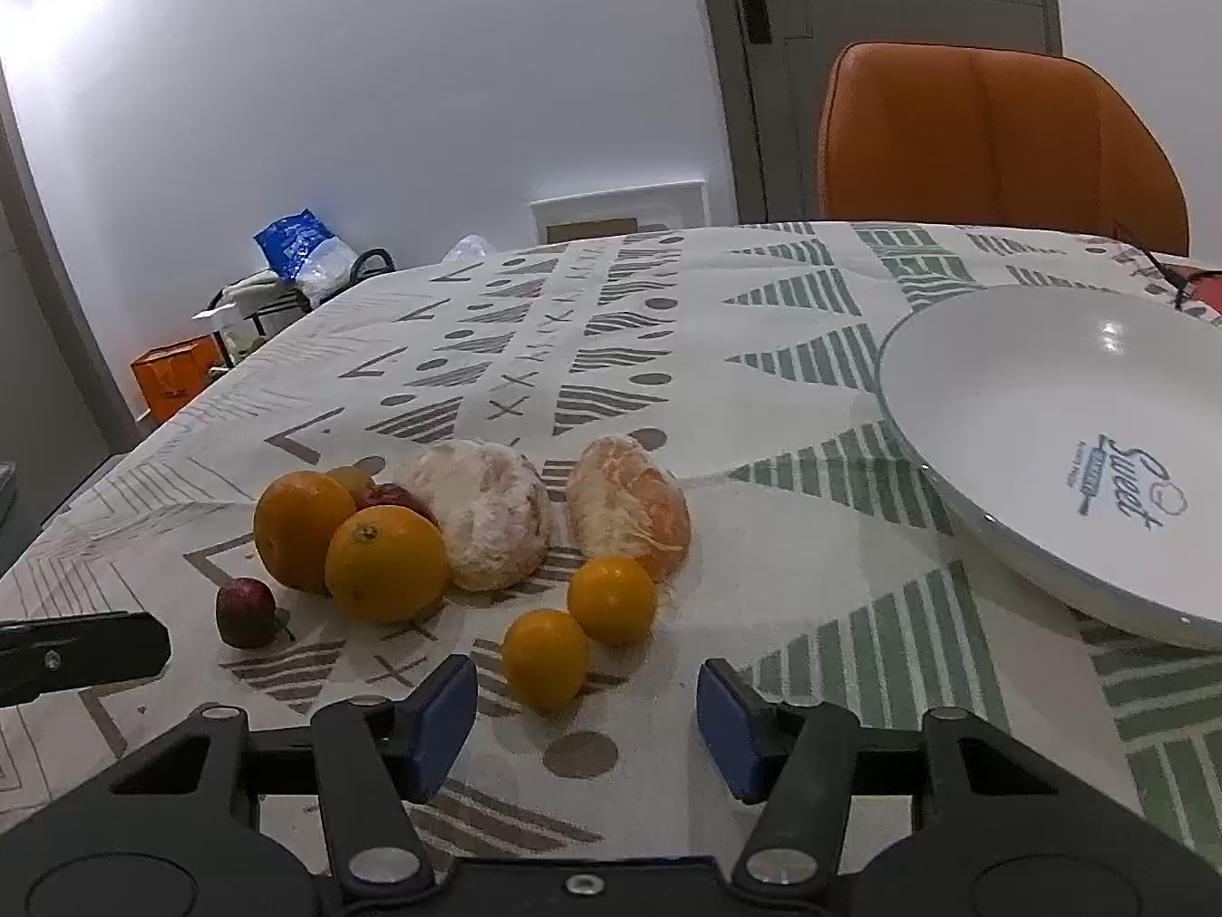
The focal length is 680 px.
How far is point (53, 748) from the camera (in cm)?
18.6
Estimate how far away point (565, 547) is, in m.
0.230
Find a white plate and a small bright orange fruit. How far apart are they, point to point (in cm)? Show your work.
White plate: at (1111, 440), depth ~ 20.5 cm
Small bright orange fruit: at (613, 591), depth ~ 18.2 cm
Difference across the image ~ 20.5 cm
Depth difference = 20.5 - 18.2 = 2.3 cm
Total distance = sqrt(difference across the image**2 + depth difference**2) = sqrt(20.5**2 + 2.3**2) = 20.6 cm
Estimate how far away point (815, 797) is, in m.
0.069
